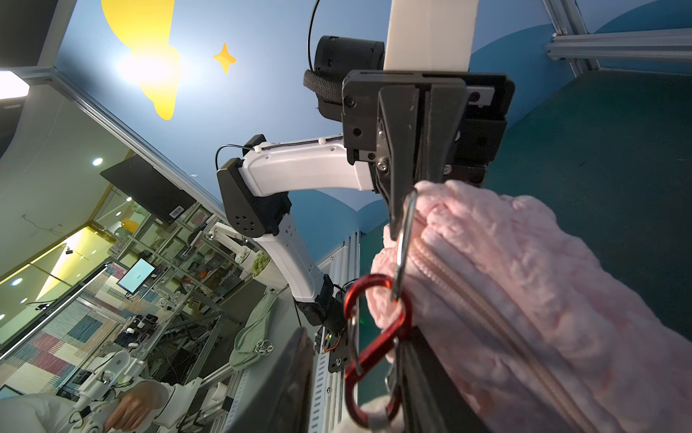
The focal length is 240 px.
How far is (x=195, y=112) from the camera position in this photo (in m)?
0.712

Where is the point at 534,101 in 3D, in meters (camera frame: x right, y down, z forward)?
(0.486, -0.250, 0.622)

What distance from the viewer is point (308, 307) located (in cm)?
54.8

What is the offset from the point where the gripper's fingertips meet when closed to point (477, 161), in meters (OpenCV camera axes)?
(0.087, -0.079, 0.066)

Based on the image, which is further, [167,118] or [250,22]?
[167,118]

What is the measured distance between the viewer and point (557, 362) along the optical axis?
0.252ft

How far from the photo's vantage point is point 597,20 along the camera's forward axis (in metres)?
0.497

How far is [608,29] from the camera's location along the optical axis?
1.602 feet

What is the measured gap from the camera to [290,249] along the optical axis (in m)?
0.451

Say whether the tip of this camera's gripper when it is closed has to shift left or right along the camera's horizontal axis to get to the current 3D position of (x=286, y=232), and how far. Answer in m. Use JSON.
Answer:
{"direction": "left", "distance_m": 0.107}

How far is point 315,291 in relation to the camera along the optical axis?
531 millimetres

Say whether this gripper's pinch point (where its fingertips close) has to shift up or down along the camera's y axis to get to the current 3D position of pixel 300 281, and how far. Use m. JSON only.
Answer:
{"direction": "down", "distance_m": 0.094}

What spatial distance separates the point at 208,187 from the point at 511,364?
0.918 metres

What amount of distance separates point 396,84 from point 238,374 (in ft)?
3.367

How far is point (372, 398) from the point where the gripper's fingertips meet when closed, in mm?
440

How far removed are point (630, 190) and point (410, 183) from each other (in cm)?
44.6

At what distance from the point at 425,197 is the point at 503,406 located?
0.232 feet

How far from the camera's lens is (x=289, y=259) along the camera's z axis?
1.512ft

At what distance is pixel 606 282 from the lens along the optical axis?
0.081 m

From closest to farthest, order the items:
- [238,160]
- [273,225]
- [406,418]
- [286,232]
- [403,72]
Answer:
[406,418] < [403,72] < [238,160] < [273,225] < [286,232]

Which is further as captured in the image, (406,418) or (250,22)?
(250,22)

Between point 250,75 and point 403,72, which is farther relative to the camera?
point 250,75

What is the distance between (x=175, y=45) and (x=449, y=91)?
2.584ft

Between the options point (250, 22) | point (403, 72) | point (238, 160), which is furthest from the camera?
point (250, 22)

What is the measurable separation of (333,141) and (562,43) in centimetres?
61.5

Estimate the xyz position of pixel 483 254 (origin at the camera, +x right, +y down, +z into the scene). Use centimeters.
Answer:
(4.8, 1.6, 8.4)

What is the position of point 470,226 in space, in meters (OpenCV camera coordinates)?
(0.044, 0.007, 0.086)
